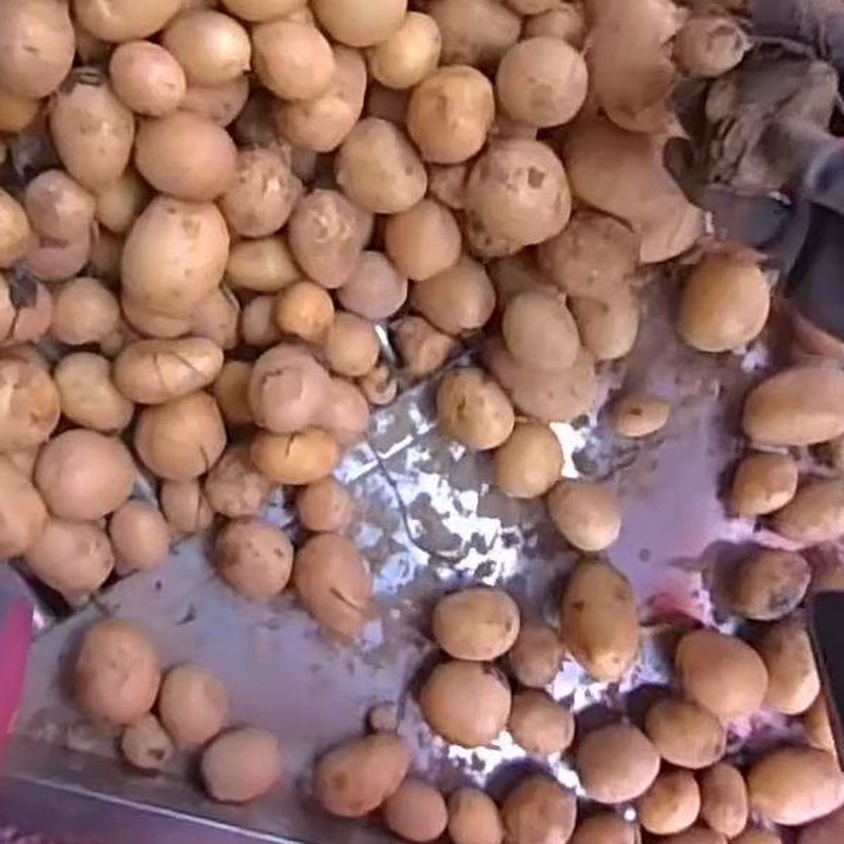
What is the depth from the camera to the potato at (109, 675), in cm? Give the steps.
Edge pixels: (114, 619), (114, 730)
Real span across the view: about 5.9 cm
Apparent span = 730 - 619 = 111 px
Focal length: about 920 px
Depth = focal length * real span / apparent span = 920 * 5.9 / 111 = 48.9 cm
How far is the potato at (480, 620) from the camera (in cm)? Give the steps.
Edge pixels: (429, 624), (520, 624)
Real span across the view: about 5.0 cm
Apparent span = 520 - 429 = 91 px
Depth = focal length * real span / apparent span = 920 * 5.0 / 91 = 50.5 cm
